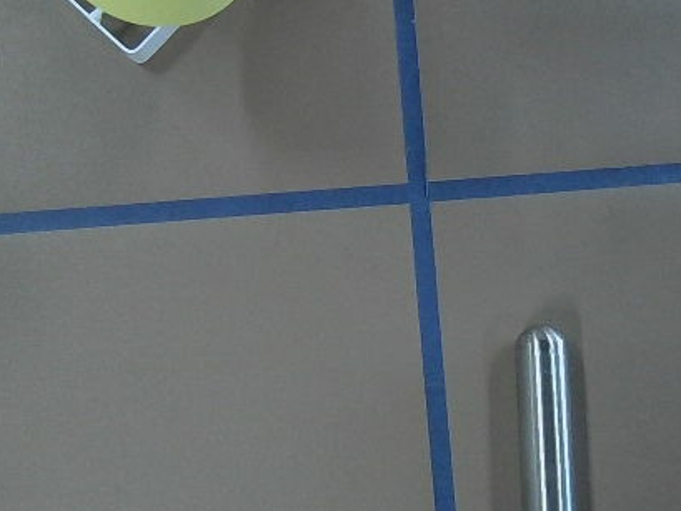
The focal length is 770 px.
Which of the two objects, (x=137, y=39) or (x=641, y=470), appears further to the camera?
(x=137, y=39)

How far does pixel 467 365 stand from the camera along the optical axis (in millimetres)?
369

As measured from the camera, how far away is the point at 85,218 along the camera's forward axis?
1.256 ft

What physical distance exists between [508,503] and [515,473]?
1.5cm

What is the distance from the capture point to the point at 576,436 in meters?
0.363

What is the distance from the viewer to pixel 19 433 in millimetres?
373

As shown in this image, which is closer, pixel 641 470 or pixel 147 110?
pixel 641 470

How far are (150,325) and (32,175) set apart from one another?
9.2 cm

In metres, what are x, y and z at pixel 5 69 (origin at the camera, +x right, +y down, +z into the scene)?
(-0.160, -0.089, 0.392)

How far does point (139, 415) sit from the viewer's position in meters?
0.372

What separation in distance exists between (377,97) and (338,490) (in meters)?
0.191

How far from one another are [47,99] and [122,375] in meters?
0.138

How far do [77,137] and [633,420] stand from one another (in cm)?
30.2

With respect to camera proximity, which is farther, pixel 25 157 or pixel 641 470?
pixel 25 157

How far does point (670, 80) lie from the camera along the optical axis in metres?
0.380

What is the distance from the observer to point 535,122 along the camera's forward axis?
0.381m

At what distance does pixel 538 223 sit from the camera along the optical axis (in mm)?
375

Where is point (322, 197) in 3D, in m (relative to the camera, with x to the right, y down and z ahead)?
(-0.009, -0.028, 0.380)

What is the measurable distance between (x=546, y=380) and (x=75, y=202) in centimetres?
24.0

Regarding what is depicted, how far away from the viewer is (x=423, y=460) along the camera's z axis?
1.197 feet

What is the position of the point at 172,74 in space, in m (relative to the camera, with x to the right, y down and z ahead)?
(-0.081, -0.087, 0.389)
